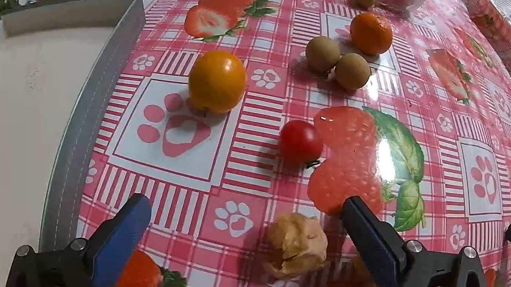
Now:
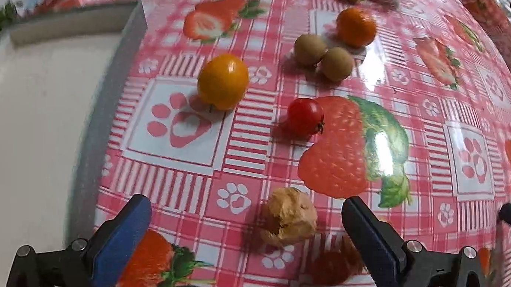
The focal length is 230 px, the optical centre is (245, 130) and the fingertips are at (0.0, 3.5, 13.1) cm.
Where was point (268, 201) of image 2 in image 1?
[272, 225]
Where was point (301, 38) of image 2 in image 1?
[314, 41]
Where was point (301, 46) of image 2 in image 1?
[313, 50]
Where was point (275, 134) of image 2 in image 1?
[283, 146]
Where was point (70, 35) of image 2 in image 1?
[66, 26]
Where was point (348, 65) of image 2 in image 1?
[364, 73]
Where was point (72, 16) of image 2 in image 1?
[67, 5]
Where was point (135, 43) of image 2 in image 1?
[132, 37]
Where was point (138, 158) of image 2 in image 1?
[126, 166]
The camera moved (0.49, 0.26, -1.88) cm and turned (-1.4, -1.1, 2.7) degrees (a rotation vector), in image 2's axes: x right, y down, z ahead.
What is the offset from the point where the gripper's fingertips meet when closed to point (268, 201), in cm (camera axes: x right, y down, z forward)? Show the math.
Match in image 1: (272, 225)
Lens distortion: too large to triangulate
Depth ≈ 11.7 cm
Right of the camera = (x − centre x) × depth / focal length = (268 − 245) × 11.7 / 230 = 1.2 cm
Down from the camera = (y − centre y) × depth / focal length = (201 − 130) × 11.7 / 230 = 3.6 cm
Offset = (right, down, depth) − fingertips = (1.2, 3.6, 11.7) − (0.0, 3.5, 13.1) = (1.2, 0.1, -1.4) cm
Between the fingers? yes
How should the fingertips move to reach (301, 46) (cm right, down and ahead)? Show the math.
Match in image 1: (313, 50)
Lens distortion: too large to triangulate
Depth ≈ 16.1 cm
Right of the camera ≈ 4.2 cm
Down from the camera ≈ -6.3 cm
Offset = (right, down, depth) − fingertips = (4.2, -6.3, 16.1) − (0.0, 3.5, 13.1) = (4.2, -9.8, 3.0) cm
Between the fingers? no
